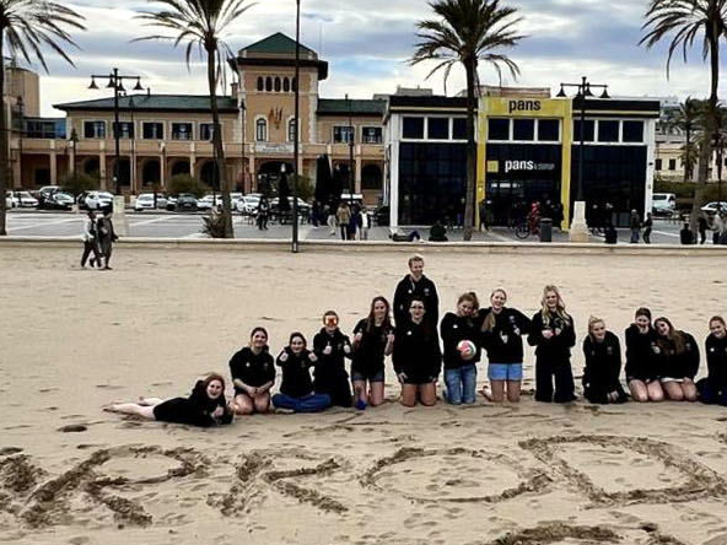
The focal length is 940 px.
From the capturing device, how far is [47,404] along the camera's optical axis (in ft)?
32.6

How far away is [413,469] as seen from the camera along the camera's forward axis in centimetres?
783

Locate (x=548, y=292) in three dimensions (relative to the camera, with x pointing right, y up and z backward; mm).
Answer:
(2080, -226, -10525)

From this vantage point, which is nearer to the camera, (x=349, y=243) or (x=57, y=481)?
(x=57, y=481)

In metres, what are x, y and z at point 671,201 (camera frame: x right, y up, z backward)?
(23.80, 5.46, -72.12)

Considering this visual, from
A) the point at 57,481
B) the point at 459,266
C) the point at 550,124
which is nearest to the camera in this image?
the point at 57,481

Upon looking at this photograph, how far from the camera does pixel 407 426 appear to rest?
920cm

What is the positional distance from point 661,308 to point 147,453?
41.1 ft

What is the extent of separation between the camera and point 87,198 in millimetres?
64656

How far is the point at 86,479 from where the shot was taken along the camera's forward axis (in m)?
7.52

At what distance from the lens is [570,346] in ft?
33.3

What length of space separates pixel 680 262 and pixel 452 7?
15.4m

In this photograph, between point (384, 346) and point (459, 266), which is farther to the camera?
point (459, 266)

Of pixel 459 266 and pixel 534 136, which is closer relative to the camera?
pixel 459 266

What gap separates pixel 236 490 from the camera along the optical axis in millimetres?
7316

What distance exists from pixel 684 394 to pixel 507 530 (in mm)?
4502

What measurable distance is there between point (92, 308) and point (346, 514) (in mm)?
11455

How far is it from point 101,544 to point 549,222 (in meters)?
34.1

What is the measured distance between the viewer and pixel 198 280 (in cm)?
2217

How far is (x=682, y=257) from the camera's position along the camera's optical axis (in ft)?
104

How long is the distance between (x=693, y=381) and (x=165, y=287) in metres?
12.8

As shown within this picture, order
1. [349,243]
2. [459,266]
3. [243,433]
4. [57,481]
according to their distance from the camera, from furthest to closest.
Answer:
[349,243], [459,266], [243,433], [57,481]

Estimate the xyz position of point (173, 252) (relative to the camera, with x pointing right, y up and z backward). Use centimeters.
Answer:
(-621, 67, -3099)
